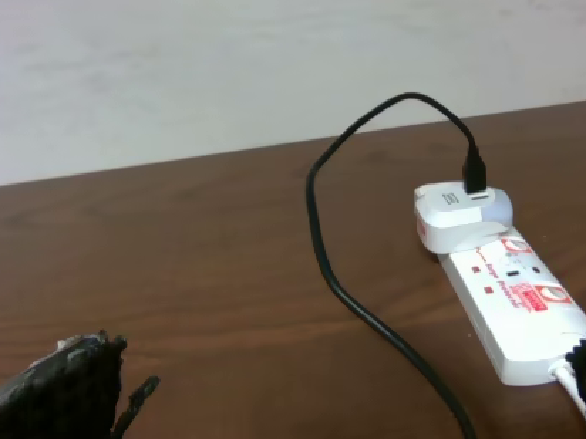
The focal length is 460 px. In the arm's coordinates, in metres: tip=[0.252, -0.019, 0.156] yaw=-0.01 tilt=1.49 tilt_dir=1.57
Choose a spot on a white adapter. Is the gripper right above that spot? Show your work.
White adapter: at (458, 215)
Going straight down, the gripper lands: below the picture
Offset right in the picture ≈ 0.074 m
Offset up in the picture ≈ 0.226 m
Picture right, in the arm's axes = (cos(yaw), sin(yaw)) = (cos(-0.01), sin(-0.01)) = (1.000, -0.010)
Picture up, in the arm's axes = (-sin(yaw), cos(yaw)) = (0.010, 1.000)
Move = offset right × picture right + offset up × picture up = 0.074 × (1.000, -0.010) + 0.226 × (0.010, 1.000) = (0.076, 0.225) m
Target = tip + move = (0.252, -0.019) + (0.076, 0.225) = (0.328, 0.206) m
Distance to move = √(0.076² + 0.225²) = 0.237 m
Lined up (within 0.02 m)? 0.237 ≥ 0.02, so no
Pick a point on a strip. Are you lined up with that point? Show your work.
Strip: at (512, 300)
Going straight down, the gripper lands: below the picture
Offset right in the picture ≈ 0.095 m
Offset up in the picture ≈ 0.165 m
Picture right, in the arm's axes = (cos(yaw), sin(yaw)) = (cos(-0.01), sin(-0.01)) = (1.000, -0.010)
Picture up, in the arm's axes = (-sin(yaw), cos(yaw)) = (0.010, 1.000)
Move = offset right × picture right + offset up × picture up = 0.095 × (1.000, -0.010) + 0.165 × (0.010, 1.000) = (0.097, 0.164) m
Target = tip + move = (0.252, -0.019) + (0.097, 0.164) = (0.349, 0.145) m
Distance to move = √(0.097² + 0.164²) = 0.191 m
Lined up (within 0.02 m)? 0.191 ≥ 0.02, so no
